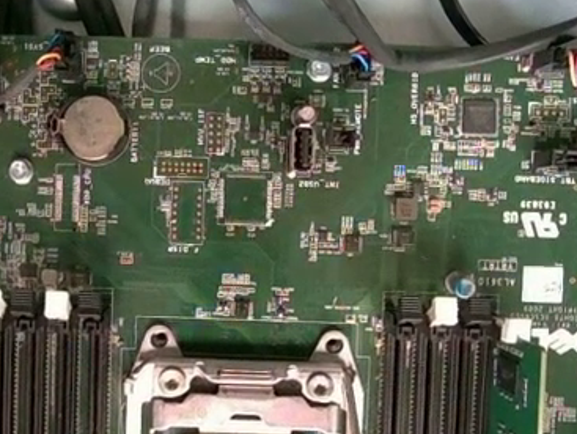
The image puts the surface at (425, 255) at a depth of twenty-one centimetres.
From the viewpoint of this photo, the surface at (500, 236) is twenty-one centimetres away.
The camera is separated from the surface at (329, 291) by twenty centimetres.
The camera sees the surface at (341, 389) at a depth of twenty centimetres.
